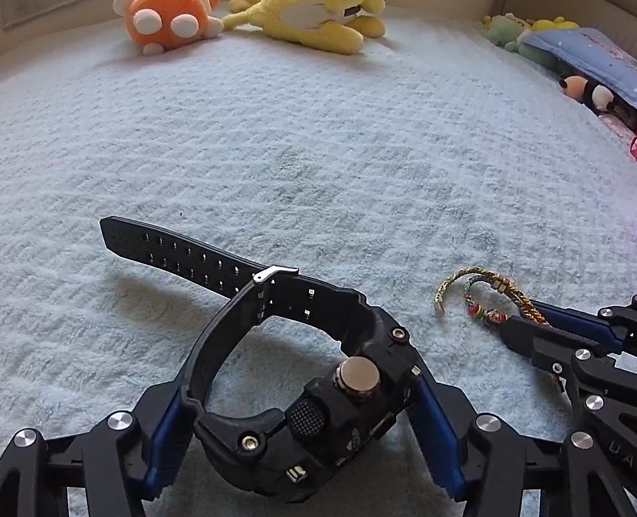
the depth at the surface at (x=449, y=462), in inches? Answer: Approximately 2.6 in.
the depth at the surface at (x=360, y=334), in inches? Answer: Approximately 4.3 in.
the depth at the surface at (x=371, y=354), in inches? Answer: Approximately 3.4 in.
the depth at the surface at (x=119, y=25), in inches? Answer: Approximately 18.9 in.
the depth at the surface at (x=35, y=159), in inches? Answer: Approximately 7.2 in.
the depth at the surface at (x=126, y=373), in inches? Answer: Approximately 4.3 in.
